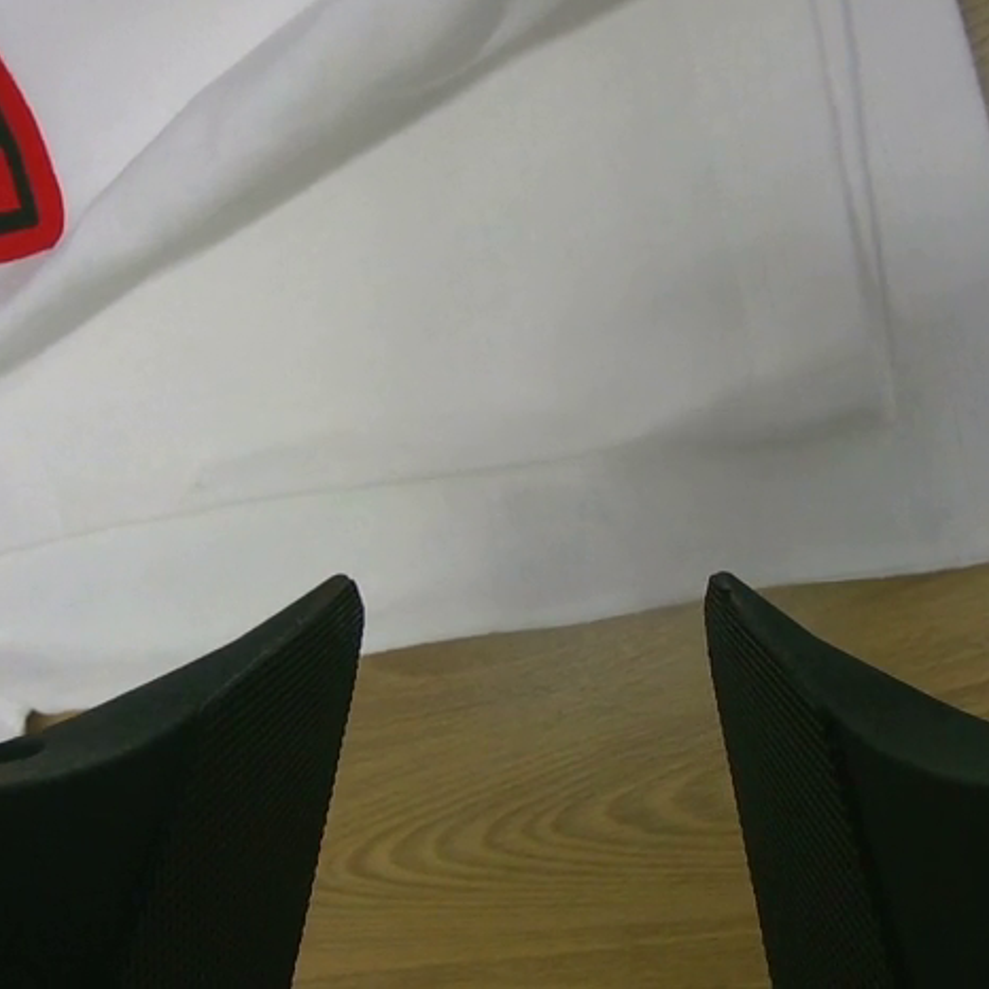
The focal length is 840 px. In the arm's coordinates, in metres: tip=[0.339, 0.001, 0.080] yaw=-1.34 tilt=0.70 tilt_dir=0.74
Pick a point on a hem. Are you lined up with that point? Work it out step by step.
Hem: pixel (620, 499)
Going straight down, the gripper lands at: (636, 495)
Error right in the image ≈ -0.004 m
Error up in the image ≈ -0.002 m
Image right, in the arm's axes = (cos(yaw), sin(yaw)) = (cos(-1.34), sin(-1.34)) = (0.229, -0.973)
Image up, in the arm's axes = (-sin(yaw), cos(yaw)) = (0.973, 0.229)
Move = error right × image right + error up × image up = -0.004 × (0.229, -0.973) + (-0.002) × (0.973, 0.229) = (-0.003, 0.003) m
Target = tip + move = (0.339, 0.001) + (-0.003, 0.003) = (0.336, 0.004) m
Length of the move = √((-0.003)² + 0.003²) = 0.004 m
Lined up (within 0.02 m)? 0.004 < 0.02, so yes
